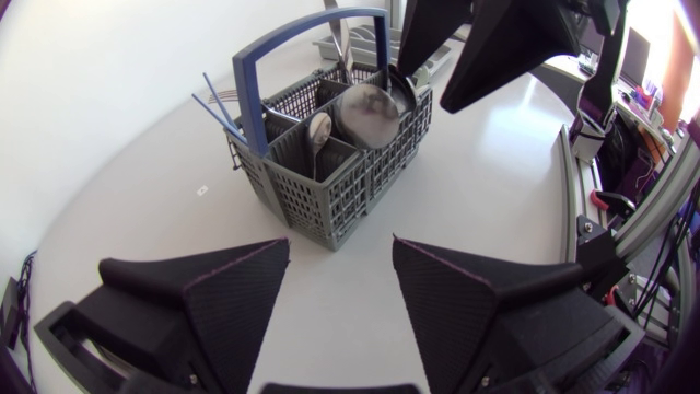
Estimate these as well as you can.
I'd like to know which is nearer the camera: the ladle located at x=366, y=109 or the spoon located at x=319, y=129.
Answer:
ladle
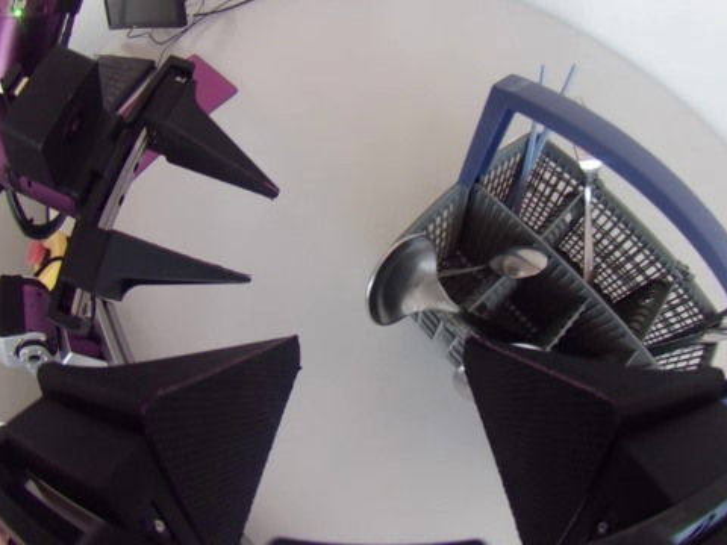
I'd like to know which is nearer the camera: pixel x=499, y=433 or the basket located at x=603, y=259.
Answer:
pixel x=499, y=433
